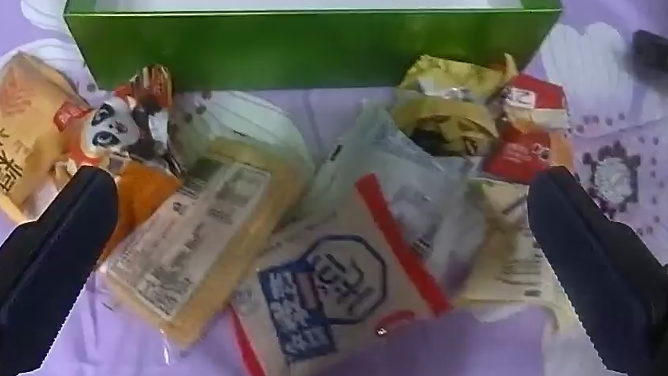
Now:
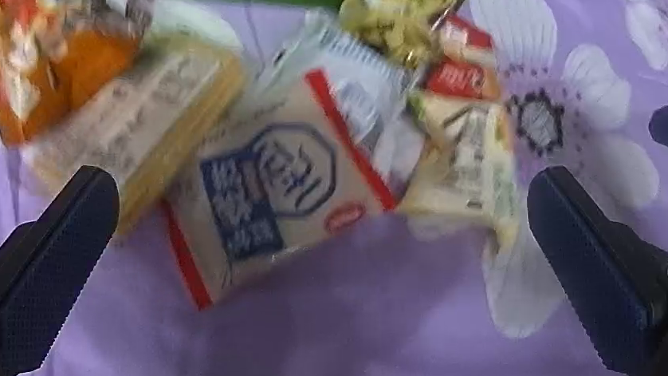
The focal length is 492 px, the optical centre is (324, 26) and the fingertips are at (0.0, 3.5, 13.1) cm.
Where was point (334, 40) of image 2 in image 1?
[388, 137]
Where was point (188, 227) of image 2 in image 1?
[250, 329]
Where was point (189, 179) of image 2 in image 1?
[249, 287]
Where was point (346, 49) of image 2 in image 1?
[399, 147]
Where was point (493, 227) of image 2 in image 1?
[552, 308]
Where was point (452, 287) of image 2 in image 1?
[511, 367]
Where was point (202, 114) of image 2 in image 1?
[256, 228]
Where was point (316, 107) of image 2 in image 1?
[367, 217]
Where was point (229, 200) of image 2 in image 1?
[285, 307]
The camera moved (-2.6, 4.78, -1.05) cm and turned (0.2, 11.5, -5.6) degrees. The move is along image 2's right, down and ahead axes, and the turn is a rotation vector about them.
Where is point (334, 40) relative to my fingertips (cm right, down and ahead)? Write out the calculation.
Match in image 1: (388, 137)
Lens distortion: small
Corrected for the turn = (388, 137) rotated by (-0.2, -11.5, 5.6) degrees = (278, 139)
Shift in y = 139 - 40 = 99 px
Pixels from centre = 139 - 26 = 113 px
Depth = (focal length × move down - pixels from centre × move ahead) / shift = (492 × 4.78 - 113 × (-1.05)) / 99 = (2351.76 - (-118.65)) / 99 = 2470.41 / 99 = 25.0 cm
Right of the camera = (x - centre x) × depth / focal length = (334 - 324) × 25.0 / 492 = 0.5 cm
Down from the camera = (y - centre y) × depth / focal length = (40 - 26) × 25.0 / 492 = 0.7 cm
Offset = (right, down, depth) - fingertips = (0.5, 0.7, 25.0) - (0.0, 3.5, 13.1) = (0.5, -2.8, 11.9) cm
Would the fingertips close on that exact spot? no
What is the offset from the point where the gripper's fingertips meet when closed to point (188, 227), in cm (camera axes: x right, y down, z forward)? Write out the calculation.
Match in image 1: (250, 329)
Lens distortion: too large to triangulate
Depth by eye ≈ 18.7 cm
Right of the camera ≈ -5.7 cm
Down from the camera ≈ 8.3 cm
Offset = (right, down, depth) - fingertips = (-5.7, 8.3, 18.7) - (0.0, 3.5, 13.1) = (-5.7, 4.8, 5.6) cm
Would the fingertips close on that exact spot? no
